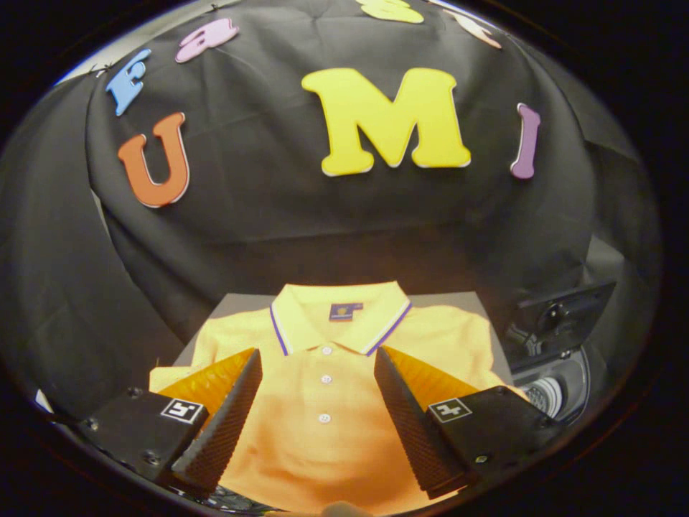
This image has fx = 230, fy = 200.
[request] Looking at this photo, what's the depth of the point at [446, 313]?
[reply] Depth: 25.6 centimetres.
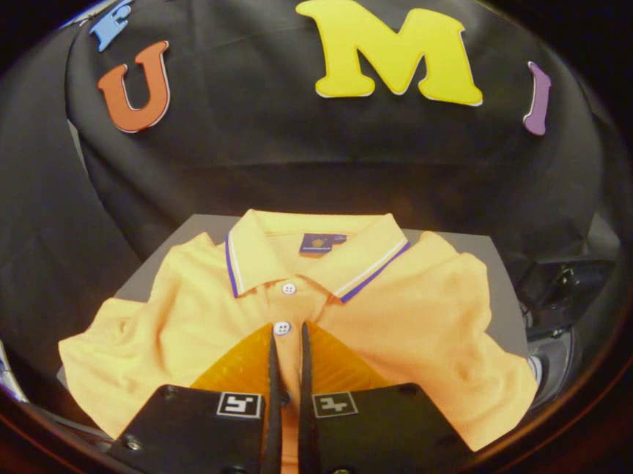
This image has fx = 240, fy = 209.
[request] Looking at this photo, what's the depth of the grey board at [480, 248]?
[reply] Depth: 20.8 centimetres.
